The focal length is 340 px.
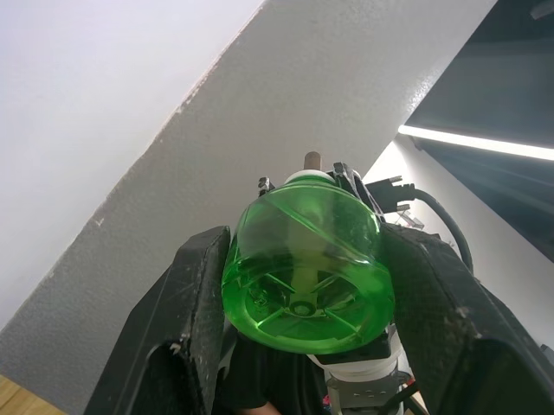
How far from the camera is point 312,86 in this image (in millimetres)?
589

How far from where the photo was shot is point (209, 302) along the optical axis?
0.071 m

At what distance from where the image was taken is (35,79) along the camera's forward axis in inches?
9.43

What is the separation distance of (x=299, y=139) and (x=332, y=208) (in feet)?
1.706

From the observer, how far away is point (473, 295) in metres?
0.063

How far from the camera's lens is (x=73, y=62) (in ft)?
0.868

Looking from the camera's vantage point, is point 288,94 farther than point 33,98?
Yes

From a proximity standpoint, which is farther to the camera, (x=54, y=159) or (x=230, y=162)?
(x=230, y=162)

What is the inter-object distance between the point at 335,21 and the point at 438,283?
608 millimetres

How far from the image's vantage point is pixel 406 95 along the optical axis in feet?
2.135

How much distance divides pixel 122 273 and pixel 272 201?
0.565 m

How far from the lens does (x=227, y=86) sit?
0.550 m

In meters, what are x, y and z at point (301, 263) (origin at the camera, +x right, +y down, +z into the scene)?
(0.007, 0.015, 0.088)

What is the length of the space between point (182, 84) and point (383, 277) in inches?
20.06

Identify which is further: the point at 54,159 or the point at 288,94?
the point at 288,94

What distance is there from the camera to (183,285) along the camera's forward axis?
0.226 ft

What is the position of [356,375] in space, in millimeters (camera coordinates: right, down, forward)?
(56, 119, 238)

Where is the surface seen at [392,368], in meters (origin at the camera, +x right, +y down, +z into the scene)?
(0.079, 0.111, 0.230)

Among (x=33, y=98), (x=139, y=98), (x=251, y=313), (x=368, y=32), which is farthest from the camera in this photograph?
(x=368, y=32)

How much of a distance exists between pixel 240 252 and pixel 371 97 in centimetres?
60.5

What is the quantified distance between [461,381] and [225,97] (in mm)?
547

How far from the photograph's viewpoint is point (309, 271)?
0.295 feet

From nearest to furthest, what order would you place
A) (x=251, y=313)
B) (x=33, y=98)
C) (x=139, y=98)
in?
1. (x=251, y=313)
2. (x=33, y=98)
3. (x=139, y=98)
